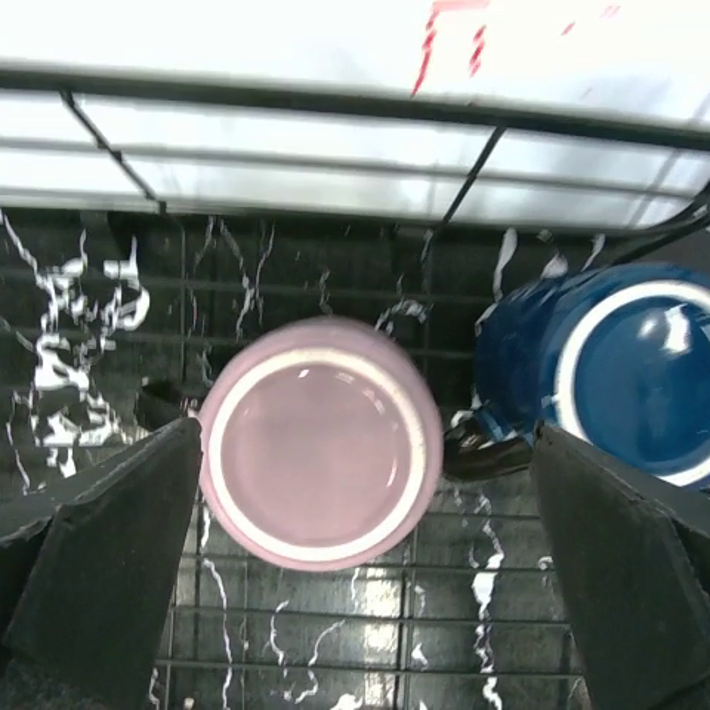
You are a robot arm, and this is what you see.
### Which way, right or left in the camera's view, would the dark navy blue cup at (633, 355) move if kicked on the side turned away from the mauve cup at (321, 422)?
Left

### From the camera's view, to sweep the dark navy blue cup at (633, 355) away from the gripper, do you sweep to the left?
No

